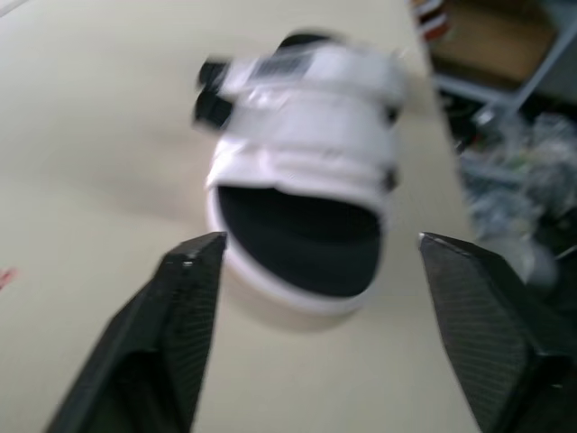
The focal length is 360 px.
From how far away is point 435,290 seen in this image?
91 millimetres

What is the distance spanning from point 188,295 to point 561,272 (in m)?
0.47

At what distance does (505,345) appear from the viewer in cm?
6.2

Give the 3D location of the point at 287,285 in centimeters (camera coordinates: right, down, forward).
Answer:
(-0.2, 3.1, 15.9)

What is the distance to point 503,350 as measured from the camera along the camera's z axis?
0.206ft

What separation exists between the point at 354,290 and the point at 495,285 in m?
0.10

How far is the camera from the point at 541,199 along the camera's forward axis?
3.358 feet

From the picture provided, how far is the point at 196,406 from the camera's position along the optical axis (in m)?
0.07

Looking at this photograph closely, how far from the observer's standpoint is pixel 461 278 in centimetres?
7.8

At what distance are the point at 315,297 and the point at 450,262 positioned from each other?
0.275ft

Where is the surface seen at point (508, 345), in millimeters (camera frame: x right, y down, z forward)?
(38, 23, 62)

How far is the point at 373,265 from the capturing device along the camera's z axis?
168mm

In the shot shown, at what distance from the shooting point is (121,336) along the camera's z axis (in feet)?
0.20

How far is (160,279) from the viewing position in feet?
0.23

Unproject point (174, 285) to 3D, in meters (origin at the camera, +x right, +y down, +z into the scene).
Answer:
(-0.022, 0.013, 0.067)
